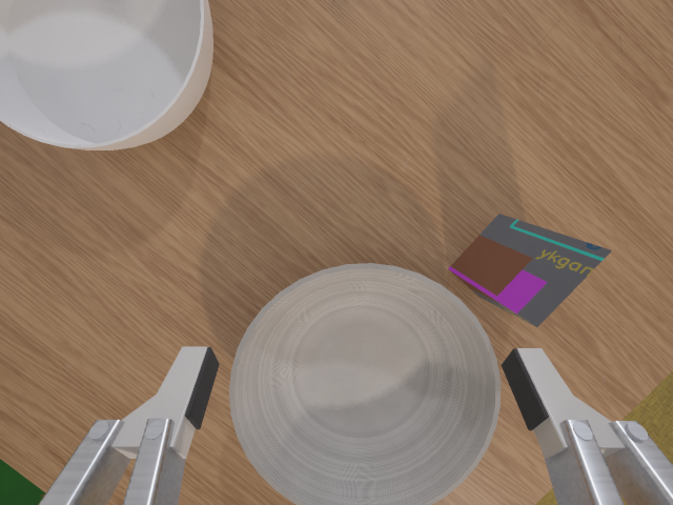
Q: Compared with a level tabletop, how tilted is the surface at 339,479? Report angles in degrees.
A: 49
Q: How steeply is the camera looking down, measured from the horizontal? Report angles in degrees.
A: 85
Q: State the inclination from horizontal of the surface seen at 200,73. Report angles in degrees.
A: 80
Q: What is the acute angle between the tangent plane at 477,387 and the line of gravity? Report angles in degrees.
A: 37
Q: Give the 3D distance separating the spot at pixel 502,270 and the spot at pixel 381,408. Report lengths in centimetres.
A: 11.8
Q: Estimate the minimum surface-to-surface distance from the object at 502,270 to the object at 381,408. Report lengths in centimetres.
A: 1.3
